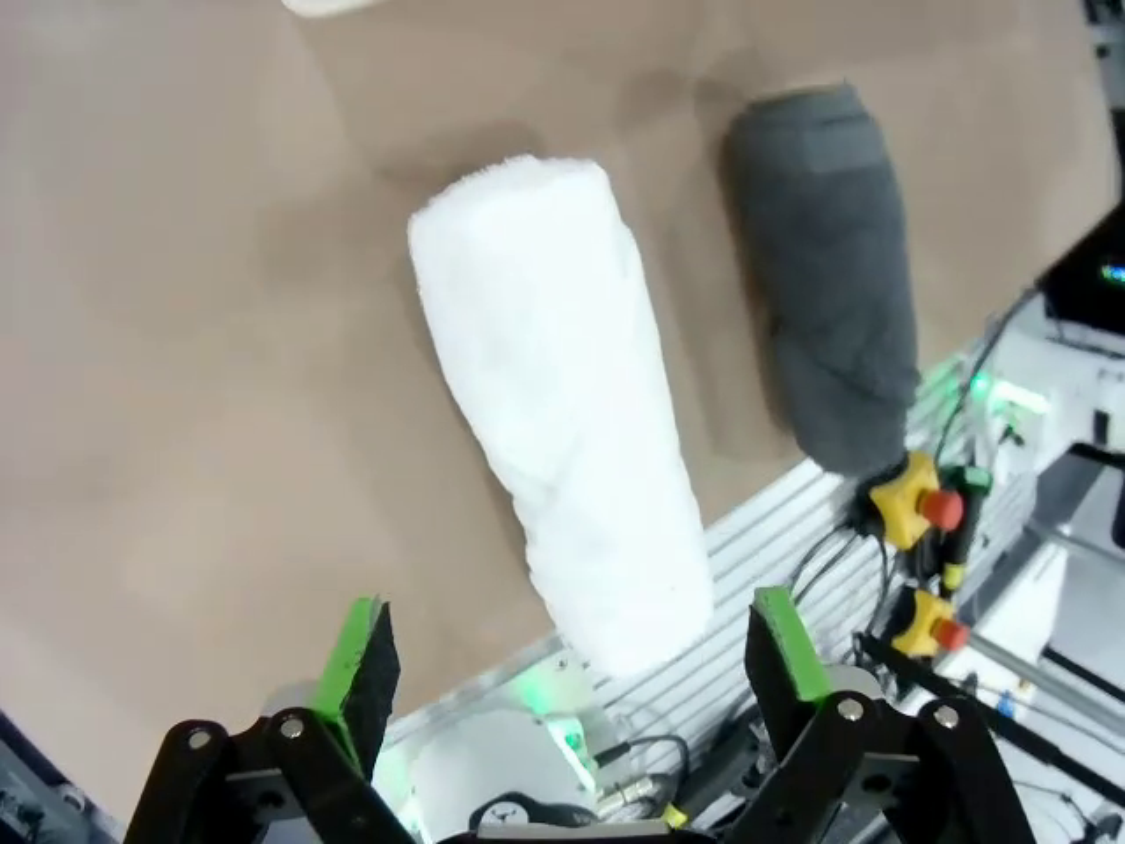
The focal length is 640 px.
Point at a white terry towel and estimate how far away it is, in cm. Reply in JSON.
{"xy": [524, 255], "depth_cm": 21.4}
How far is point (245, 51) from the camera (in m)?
0.206
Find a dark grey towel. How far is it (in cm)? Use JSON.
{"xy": [818, 201], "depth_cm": 26.3}
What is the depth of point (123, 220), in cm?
20.4
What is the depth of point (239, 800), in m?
0.084
